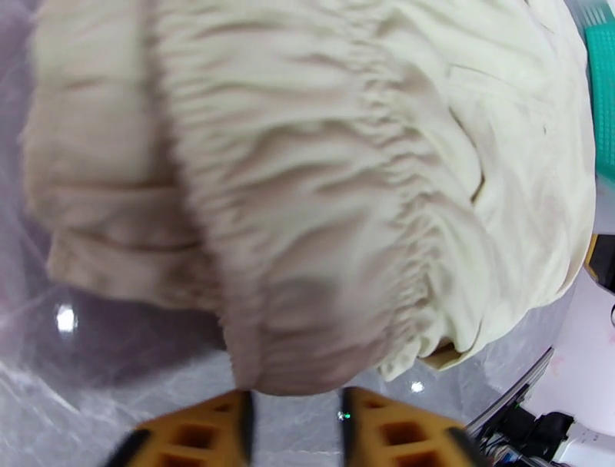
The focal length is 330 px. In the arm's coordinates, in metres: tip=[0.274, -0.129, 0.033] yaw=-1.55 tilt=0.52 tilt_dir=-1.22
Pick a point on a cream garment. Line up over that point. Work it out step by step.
Cream garment: at (331, 147)
Spot straight below the gripper: (267, 351)
Error right in the image ≈ 0.006 m
Error up in the image ≈ 0.072 m
Image right, in the arm's axes = (cos(yaw), sin(yaw)) = (cos(-1.55), sin(-1.55)) = (0.021, -1.000)
Image up, in the arm's axes = (-sin(yaw), cos(yaw)) = (1.000, 0.021)
Move = error right × image right + error up × image up = 0.006 × (0.021, -1.000) + 0.072 × (1.000, 0.021) = (0.072, -0.004) m
Target = tip + move = (0.274, -0.129) + (0.072, -0.004) = (0.346, -0.133) m
Length of the move = √(0.072² + (-0.004)²) = 0.072 m
Lined up before moving (within 0.02 m)? 0.072 ≥ 0.02, so no
